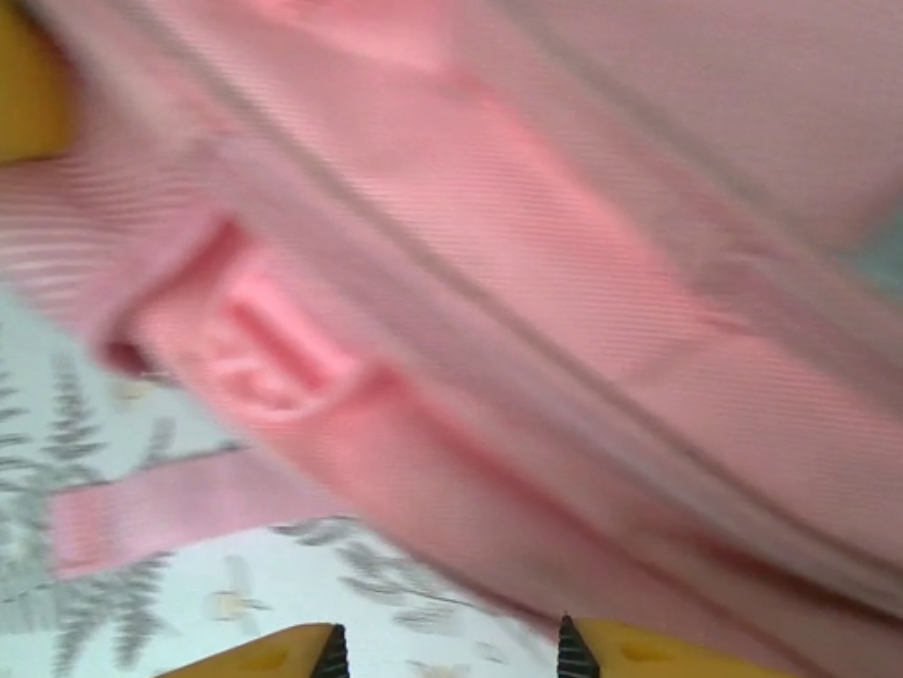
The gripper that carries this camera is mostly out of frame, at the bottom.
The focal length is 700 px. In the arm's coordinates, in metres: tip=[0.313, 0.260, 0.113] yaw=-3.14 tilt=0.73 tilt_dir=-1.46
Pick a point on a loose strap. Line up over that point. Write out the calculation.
Loose strap: at (172, 505)
Spot straight below the gripper: (486, 621)
Error right in the image ≈ -0.091 m
Error up in the image ≈ 0.034 m
Image right, in the arm's axes = (cos(yaw), sin(yaw)) = (cos(-3.14), sin(-3.14)) = (-1.000, -0.002)
Image up, in the arm's axes = (-sin(yaw), cos(yaw)) = (0.002, -1.000)
Move = error right × image right + error up × image up = -0.091 × (-1.000, -0.002) + 0.034 × (0.002, -1.000) = (0.091, -0.034) m
Target = tip + move = (0.313, 0.260) + (0.091, -0.034) = (0.404, 0.226) m
Distance to move = √(0.091² + (-0.034)²) = 0.097 m
Lined up already (within 0.02 m)? 0.097 ≥ 0.02, so no
